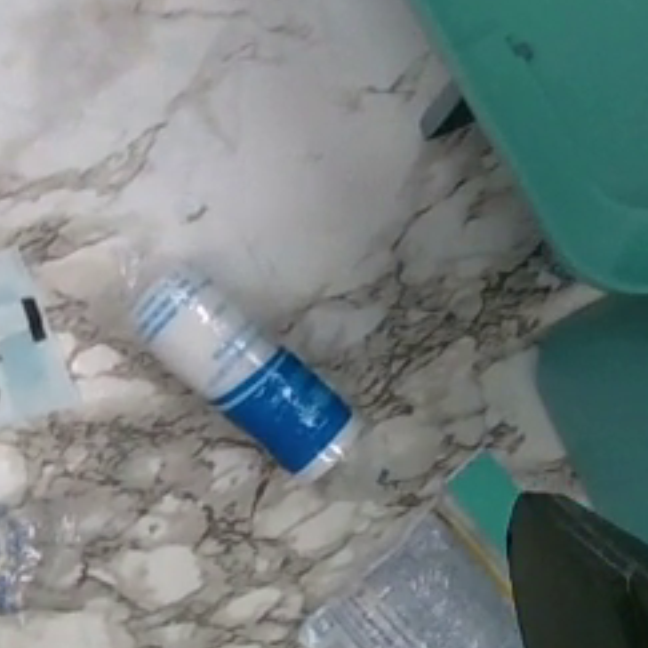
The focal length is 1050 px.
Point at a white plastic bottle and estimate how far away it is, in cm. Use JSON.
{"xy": [196, 332], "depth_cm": 33.6}
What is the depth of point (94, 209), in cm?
36.9
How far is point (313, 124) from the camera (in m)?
0.37
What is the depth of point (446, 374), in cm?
37.7
